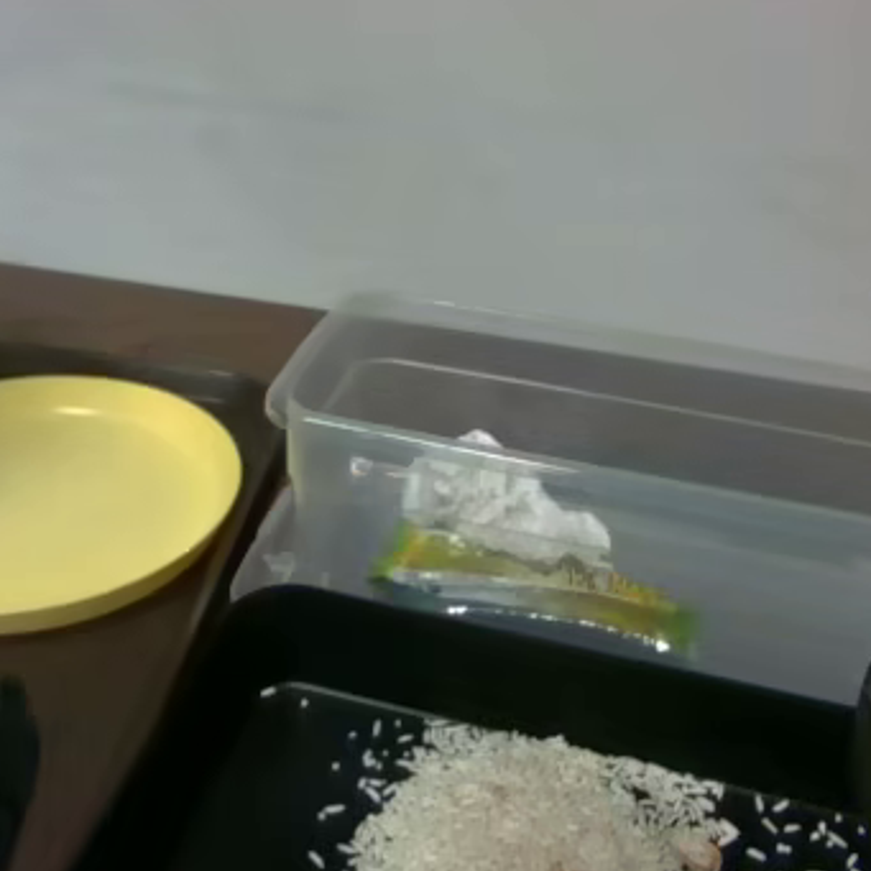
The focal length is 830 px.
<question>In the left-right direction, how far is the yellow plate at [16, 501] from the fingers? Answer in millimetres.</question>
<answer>Roughly 189 millimetres left for the yellow plate at [16, 501].</answer>
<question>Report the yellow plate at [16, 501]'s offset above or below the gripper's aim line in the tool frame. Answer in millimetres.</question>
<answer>The gripper's vertical error to the yellow plate at [16, 501], expressed in its own frame, is 113 millimetres down.</answer>
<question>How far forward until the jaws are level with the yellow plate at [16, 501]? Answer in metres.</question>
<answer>0.258 metres from the fingertips.</answer>
